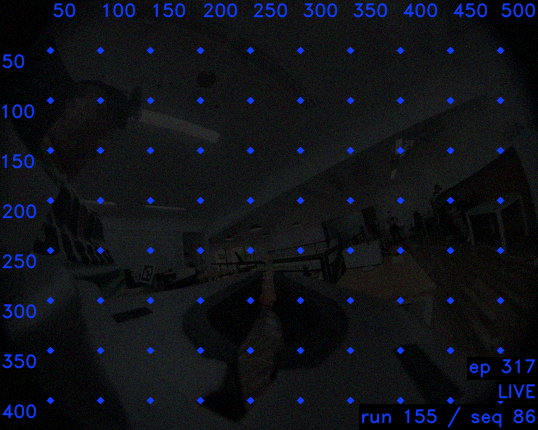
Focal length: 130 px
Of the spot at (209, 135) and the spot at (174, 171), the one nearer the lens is the spot at (209, 135).
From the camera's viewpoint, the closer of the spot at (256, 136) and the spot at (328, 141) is the spot at (328, 141).
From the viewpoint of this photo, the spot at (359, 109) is one hundred thirty centimetres away.
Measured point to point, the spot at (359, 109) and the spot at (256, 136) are two hundred eleven centimetres apart.
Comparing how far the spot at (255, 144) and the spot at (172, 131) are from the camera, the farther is the spot at (255, 144).
